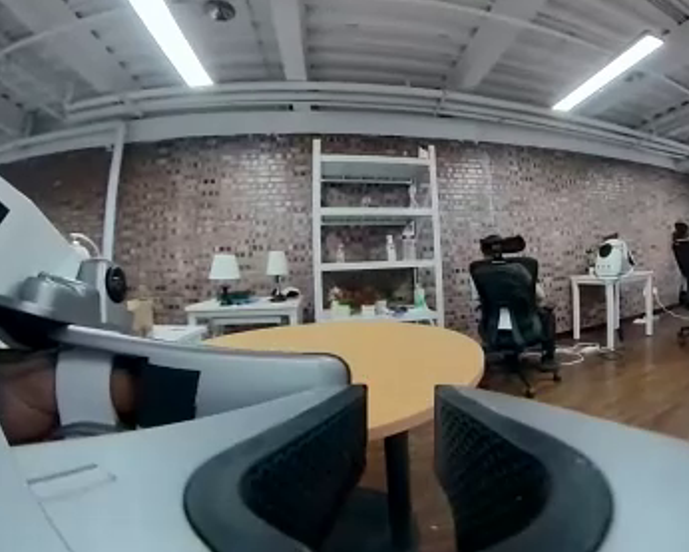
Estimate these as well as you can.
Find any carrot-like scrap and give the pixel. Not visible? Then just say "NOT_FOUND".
NOT_FOUND
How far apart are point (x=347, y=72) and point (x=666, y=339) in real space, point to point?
Roughly 4.48 meters in a straight line.
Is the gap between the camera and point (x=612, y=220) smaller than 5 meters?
yes
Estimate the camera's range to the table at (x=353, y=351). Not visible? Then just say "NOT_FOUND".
It's 0.95 meters away.
